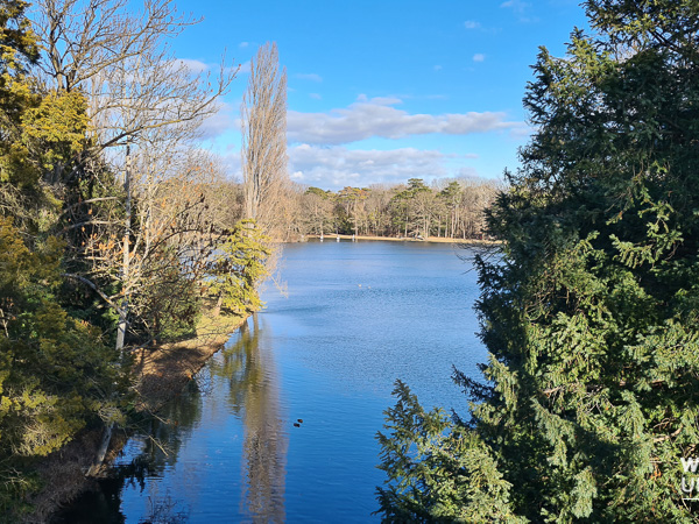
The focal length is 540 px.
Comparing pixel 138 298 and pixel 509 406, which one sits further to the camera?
pixel 138 298

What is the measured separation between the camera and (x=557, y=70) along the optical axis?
32.1 ft

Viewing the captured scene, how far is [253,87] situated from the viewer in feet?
119

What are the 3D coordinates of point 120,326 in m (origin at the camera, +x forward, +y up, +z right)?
(14.07, -1.67, -5.91)

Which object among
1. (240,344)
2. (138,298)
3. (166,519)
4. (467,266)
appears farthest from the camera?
(467,266)

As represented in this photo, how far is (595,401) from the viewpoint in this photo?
27.2 ft

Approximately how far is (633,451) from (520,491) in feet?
8.92

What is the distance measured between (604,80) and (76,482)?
13.8 m

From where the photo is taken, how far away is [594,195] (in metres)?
9.45

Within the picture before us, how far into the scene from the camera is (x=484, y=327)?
12988 mm

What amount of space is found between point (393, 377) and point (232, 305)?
1139cm

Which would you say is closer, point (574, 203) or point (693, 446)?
point (693, 446)

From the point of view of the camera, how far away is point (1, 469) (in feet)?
31.4

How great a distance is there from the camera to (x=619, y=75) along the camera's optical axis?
9.27 m

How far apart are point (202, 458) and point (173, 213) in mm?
6728

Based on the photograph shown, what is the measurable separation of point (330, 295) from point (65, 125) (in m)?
29.6

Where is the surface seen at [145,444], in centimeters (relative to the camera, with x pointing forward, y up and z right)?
(1587, -532, -596)

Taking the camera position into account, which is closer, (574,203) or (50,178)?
(574,203)

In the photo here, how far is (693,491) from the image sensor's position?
24.4 ft

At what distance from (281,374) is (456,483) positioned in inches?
572

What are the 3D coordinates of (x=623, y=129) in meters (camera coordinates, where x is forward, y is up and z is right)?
(9.15, 2.27, 4.72)

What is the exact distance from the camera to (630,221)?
9.62m

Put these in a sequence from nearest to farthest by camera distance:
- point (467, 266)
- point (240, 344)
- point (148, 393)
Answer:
point (148, 393) < point (240, 344) < point (467, 266)
